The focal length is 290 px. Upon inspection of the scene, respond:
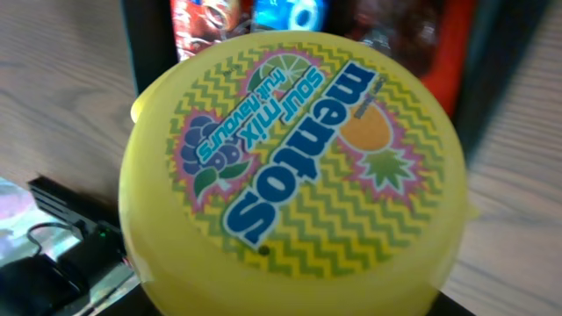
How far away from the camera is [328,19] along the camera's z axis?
138 millimetres

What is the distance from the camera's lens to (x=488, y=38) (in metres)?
0.153

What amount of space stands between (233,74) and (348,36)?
0.308 ft

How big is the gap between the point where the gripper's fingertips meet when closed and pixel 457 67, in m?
0.139

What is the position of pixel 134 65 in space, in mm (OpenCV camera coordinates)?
(-89, -57, 176)

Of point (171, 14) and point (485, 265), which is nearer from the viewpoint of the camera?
point (171, 14)

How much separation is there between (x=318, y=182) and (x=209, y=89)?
37 millimetres

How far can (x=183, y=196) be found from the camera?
6.0cm

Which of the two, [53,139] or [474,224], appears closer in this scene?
[474,224]

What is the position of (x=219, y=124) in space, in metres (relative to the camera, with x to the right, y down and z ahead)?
(-0.014, -0.008, 0.069)

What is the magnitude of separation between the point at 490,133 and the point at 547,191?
0.172 feet

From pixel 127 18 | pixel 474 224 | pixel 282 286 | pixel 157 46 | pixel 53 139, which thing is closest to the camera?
pixel 282 286

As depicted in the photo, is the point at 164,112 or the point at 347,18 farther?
the point at 347,18

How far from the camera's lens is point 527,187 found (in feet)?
0.606

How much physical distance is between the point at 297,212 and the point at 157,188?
0.100ft

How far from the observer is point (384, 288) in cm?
5.4

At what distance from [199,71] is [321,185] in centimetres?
4.5

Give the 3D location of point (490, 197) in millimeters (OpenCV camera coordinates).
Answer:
(148, 28, 197)

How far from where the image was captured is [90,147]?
1.255 ft

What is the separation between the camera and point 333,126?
70 mm

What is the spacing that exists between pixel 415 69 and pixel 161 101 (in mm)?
133

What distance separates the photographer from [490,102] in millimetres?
166

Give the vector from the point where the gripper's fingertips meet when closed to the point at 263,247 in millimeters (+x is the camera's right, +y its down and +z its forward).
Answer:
(-3, -17, -39)

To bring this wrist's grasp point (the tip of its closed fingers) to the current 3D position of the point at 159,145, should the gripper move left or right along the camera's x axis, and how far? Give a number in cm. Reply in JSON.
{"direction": "left", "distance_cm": 2.7}

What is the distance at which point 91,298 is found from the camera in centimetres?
37.7

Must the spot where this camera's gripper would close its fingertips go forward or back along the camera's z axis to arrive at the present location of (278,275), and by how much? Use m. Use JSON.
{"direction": "back", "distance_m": 0.041}

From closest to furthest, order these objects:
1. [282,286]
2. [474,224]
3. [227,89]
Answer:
[282,286] < [227,89] < [474,224]
